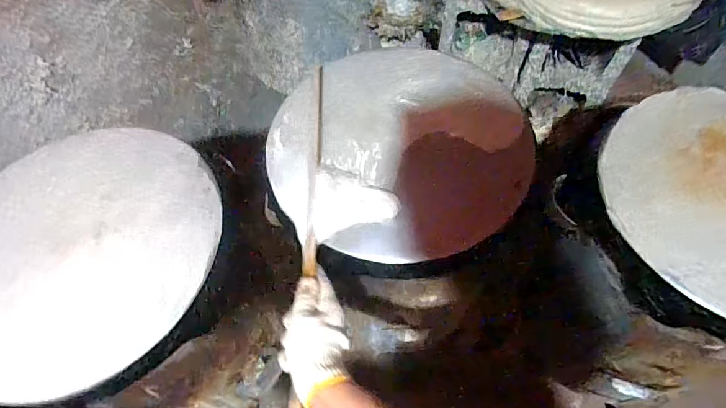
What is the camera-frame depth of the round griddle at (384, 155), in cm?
63.1
